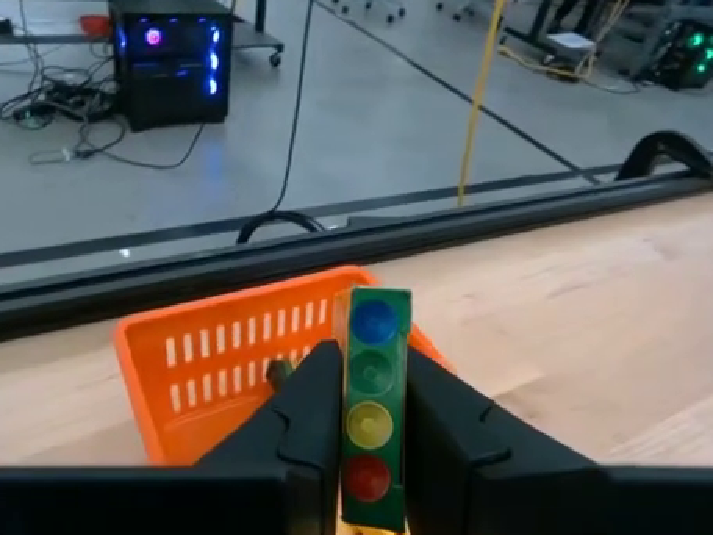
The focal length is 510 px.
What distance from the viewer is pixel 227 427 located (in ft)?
0.708

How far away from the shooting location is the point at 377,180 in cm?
222.2

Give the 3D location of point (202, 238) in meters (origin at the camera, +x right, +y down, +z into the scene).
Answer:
(-0.523, -0.098, 1.676)

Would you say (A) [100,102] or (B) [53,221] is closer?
(B) [53,221]

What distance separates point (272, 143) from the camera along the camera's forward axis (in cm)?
230.6

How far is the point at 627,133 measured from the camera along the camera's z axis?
130.31 inches

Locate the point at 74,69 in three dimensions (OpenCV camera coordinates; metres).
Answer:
(-1.381, -0.969, 2.350)

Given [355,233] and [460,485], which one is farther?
[355,233]

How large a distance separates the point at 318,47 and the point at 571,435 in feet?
12.040

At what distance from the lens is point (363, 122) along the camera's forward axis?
8.785 feet

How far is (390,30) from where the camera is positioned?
4.227m

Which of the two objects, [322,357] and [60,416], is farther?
[60,416]

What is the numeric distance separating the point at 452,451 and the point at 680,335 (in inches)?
13.35

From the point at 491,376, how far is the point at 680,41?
4.905 metres

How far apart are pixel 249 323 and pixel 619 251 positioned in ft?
1.053

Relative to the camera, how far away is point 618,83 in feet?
13.796

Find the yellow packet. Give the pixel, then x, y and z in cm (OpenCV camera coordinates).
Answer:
(372, 393), at (0.2, 2.0, 8.2)

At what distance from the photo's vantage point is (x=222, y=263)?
0.902 ft
